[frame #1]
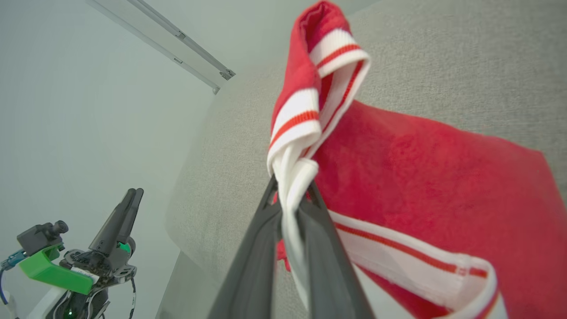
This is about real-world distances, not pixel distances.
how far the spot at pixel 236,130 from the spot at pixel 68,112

Just about 30.7 inches.

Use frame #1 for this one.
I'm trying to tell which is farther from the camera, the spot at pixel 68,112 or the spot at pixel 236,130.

The spot at pixel 68,112, it's more distant.

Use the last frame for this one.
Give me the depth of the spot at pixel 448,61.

7.3 inches or so.

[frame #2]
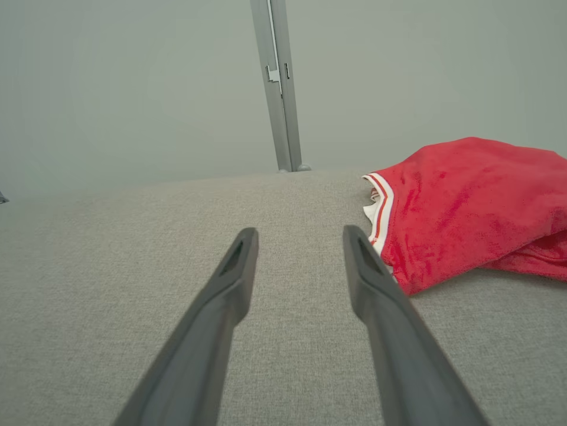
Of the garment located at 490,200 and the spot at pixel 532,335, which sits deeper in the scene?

The garment located at 490,200 is the more distant one.

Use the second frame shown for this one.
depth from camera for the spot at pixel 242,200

Roughly 15.9 inches from the viewpoint.

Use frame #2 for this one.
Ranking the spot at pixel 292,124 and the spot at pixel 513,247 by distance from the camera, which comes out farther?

Looks like the spot at pixel 292,124.

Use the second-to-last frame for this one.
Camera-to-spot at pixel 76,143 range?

It's roughly 30.6 inches from the lens.

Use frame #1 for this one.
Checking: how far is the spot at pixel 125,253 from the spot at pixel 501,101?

Around 17.1 inches, point to point.

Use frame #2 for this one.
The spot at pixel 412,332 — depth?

2.8 inches or so.

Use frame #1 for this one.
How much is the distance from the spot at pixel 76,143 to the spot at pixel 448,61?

Somewhere around 42.8 inches.

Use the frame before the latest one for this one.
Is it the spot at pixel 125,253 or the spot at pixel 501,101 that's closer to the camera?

The spot at pixel 501,101.

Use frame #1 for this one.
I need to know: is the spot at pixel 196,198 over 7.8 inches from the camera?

yes

